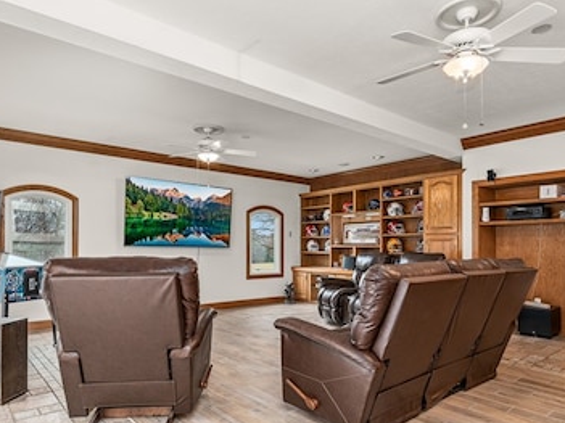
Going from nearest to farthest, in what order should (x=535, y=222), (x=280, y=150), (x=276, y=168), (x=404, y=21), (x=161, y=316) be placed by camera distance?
(x=161, y=316)
(x=404, y=21)
(x=535, y=222)
(x=280, y=150)
(x=276, y=168)

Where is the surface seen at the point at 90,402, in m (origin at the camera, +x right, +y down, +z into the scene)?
(-1.26, 1.27, 2.72)

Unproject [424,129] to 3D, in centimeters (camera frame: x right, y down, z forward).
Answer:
(185, -105, 554)

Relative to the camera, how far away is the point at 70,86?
4.25m

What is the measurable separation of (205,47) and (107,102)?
6.35 feet

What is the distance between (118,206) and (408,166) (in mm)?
5050

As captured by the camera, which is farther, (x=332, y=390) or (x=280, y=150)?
(x=280, y=150)

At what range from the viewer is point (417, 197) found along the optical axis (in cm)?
737

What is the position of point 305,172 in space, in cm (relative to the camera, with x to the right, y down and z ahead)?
(48, -78, 885)

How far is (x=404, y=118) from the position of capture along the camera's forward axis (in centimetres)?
521

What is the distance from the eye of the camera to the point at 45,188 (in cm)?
606

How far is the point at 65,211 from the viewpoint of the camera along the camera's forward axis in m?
6.29

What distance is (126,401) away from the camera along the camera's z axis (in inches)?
107

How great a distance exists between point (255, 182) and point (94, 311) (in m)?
6.25

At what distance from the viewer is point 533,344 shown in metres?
4.90

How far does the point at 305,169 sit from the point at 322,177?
2.89 ft

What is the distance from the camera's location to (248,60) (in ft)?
11.8

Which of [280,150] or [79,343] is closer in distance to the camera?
[79,343]

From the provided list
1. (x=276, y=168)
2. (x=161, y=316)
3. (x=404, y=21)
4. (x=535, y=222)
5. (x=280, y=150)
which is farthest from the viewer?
(x=276, y=168)

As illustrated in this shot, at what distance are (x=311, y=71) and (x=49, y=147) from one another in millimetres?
4244

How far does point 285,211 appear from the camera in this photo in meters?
9.17

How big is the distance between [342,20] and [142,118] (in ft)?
10.1

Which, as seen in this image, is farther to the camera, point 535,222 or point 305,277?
point 305,277
